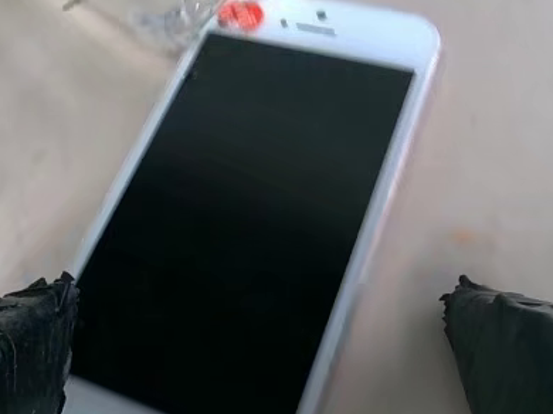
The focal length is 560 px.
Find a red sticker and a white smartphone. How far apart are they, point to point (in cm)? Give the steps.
Red sticker: pixel (236, 13), depth ≈ 13.5 cm
White smartphone: pixel (217, 306), depth ≈ 10.3 cm
Offset in the image plane ≈ 6.8 cm
Depth offset = 13.5 - 10.3 = 3.2 cm
Distance = sqrt(offset in the image plane^2 + depth offset^2) = sqrt(6.8^2 + 3.2^2) = 7.5 cm
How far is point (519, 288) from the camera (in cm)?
10.2
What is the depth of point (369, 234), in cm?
10.6
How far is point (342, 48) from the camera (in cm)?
12.4
